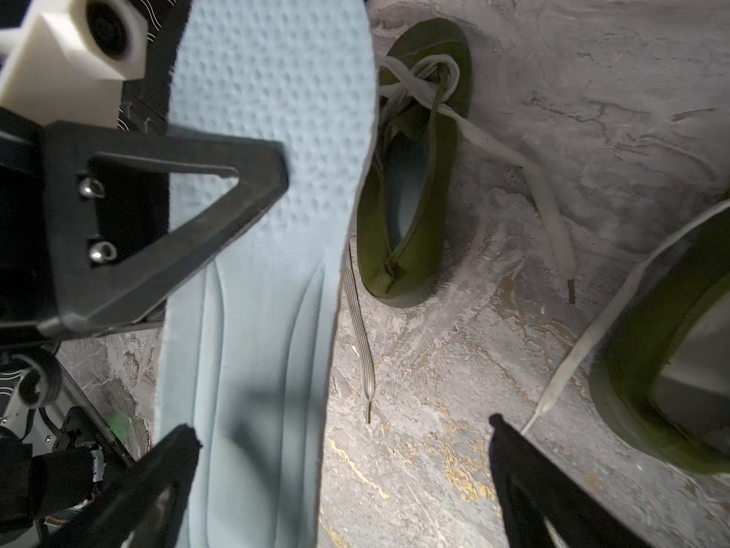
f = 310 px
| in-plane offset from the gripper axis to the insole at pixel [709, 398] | right by 8.4 inches, down by 2.2 inches |
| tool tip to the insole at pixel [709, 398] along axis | 2.7 inches |
